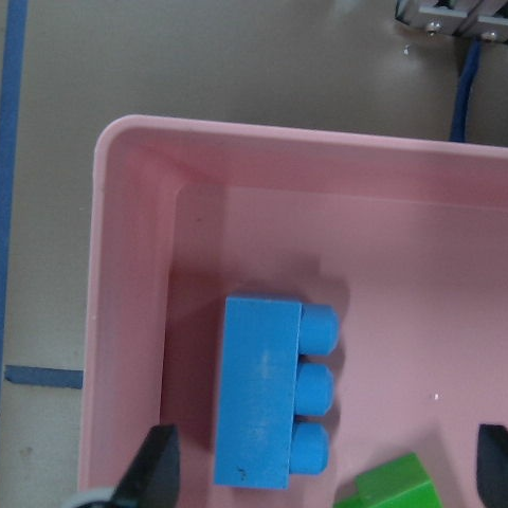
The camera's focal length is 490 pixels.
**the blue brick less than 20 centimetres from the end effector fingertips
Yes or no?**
Yes

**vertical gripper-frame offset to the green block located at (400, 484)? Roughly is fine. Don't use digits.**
Down: nine centimetres

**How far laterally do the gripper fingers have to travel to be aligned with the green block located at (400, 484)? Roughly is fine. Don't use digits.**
Right: five centimetres

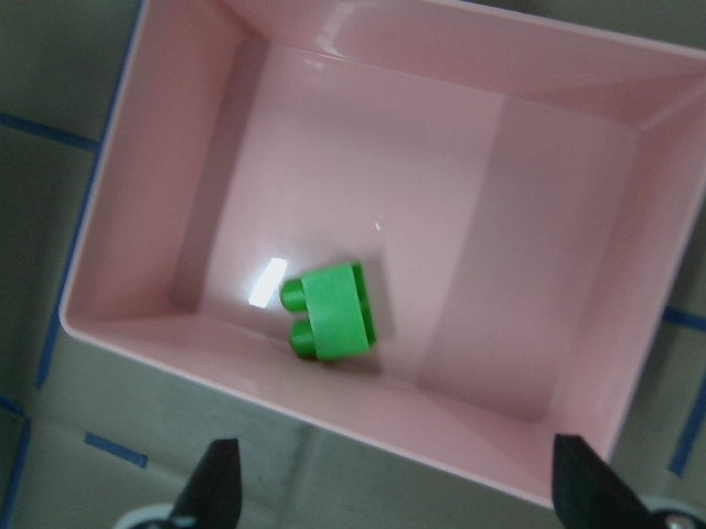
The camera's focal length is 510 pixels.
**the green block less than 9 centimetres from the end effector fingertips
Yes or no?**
No

